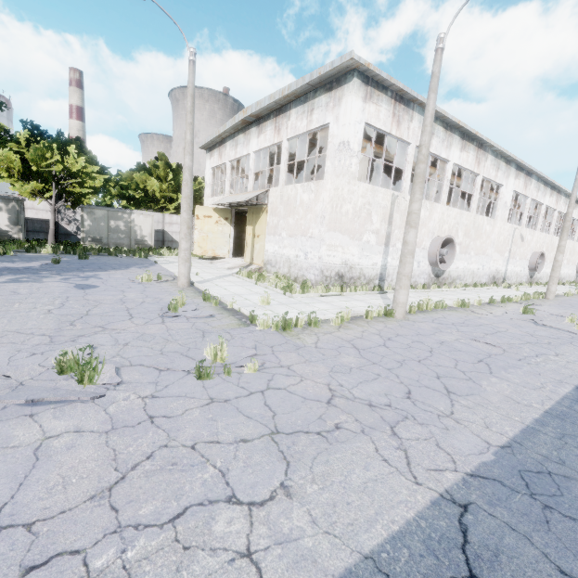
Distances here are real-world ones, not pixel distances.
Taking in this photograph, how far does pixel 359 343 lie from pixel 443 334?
3268mm

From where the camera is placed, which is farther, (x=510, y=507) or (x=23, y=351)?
(x=23, y=351)

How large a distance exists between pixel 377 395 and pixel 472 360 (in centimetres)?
351

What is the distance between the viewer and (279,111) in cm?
1753

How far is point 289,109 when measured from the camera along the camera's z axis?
54.9 feet

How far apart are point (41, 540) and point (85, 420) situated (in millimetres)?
1520

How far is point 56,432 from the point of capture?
336cm

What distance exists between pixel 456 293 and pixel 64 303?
1965 centimetres

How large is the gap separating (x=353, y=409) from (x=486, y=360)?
14.9ft

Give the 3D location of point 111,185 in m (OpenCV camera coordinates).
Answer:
(-20.61, -12.13, 34.68)

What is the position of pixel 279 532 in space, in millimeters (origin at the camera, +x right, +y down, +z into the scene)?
(-74, 2002, 2465)

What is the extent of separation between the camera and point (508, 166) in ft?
74.3

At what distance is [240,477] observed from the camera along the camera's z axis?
2981 millimetres

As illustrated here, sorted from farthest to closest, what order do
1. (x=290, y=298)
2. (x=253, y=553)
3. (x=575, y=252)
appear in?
(x=575, y=252)
(x=290, y=298)
(x=253, y=553)

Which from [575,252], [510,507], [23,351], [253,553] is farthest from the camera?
[575,252]

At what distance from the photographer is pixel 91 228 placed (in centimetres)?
2442

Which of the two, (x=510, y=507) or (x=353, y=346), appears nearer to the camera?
(x=510, y=507)

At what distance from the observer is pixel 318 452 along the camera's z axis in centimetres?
343

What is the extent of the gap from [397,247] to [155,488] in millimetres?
16326

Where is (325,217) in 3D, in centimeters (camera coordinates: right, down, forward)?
(178, -350, 1446)

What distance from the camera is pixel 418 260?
1815 centimetres

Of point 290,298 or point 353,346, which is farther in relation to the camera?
point 290,298

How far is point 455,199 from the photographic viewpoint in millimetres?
41222
